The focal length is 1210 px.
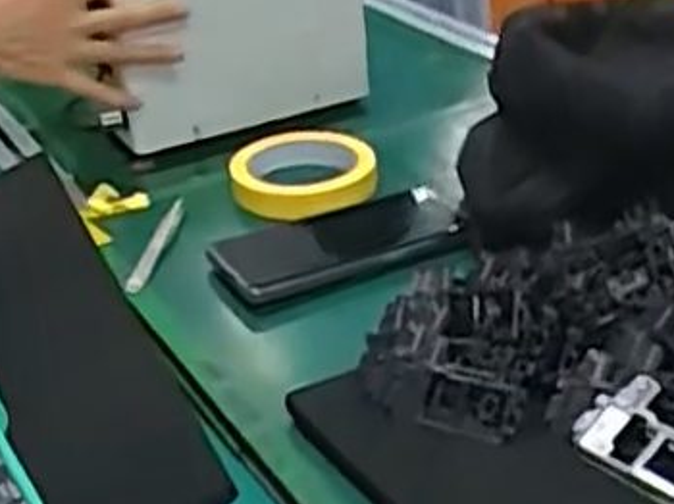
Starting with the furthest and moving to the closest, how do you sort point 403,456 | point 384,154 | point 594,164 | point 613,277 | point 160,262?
1. point 384,154
2. point 160,262
3. point 594,164
4. point 613,277
5. point 403,456

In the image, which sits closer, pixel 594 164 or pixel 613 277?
pixel 613 277

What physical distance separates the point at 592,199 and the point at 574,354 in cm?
14.8

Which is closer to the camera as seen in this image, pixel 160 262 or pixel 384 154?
pixel 160 262

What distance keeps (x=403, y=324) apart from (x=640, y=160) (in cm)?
19.1

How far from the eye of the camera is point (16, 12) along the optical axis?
911 millimetres

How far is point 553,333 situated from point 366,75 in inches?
20.03

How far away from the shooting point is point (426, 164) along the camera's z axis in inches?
39.95

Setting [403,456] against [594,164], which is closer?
[403,456]

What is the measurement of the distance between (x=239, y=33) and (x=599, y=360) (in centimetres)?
51.2

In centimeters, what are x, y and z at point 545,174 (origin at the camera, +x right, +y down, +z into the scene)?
(12.6, -4.7, 74.0)

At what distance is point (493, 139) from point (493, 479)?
328 millimetres

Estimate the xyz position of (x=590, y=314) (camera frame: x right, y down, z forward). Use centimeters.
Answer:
(12.9, 3.2, 62.3)

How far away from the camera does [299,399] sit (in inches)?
24.63

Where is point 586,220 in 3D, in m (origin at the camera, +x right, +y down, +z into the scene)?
(0.147, -0.018, 0.727)

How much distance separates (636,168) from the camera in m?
0.72

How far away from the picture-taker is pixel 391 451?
58.1cm

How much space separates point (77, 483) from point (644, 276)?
32.0cm

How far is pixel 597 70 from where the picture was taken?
782mm

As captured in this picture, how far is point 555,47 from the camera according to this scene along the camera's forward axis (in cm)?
77.8

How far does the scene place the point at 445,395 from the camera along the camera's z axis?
1.971 feet

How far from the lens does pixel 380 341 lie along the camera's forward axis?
24.91 inches

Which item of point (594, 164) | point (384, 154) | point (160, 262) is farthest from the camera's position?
point (384, 154)
